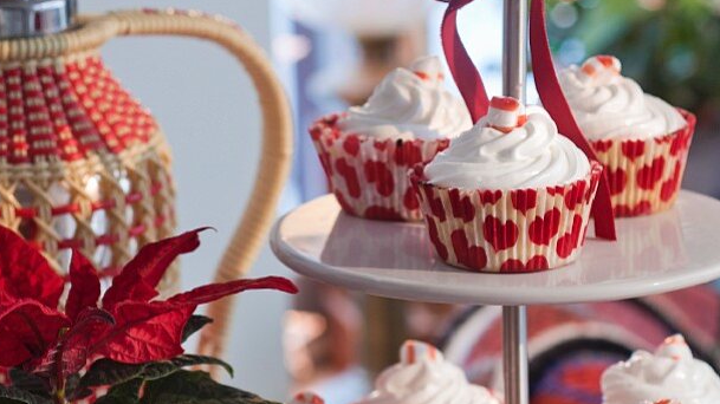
[INFO] true distance the tiered cake stand located at (x=426, y=278) to the red ribbon bow located at (x=538, y=38): 5 inches
[INFO] range to the red ribbon bow located at (x=538, y=38): 43 inches
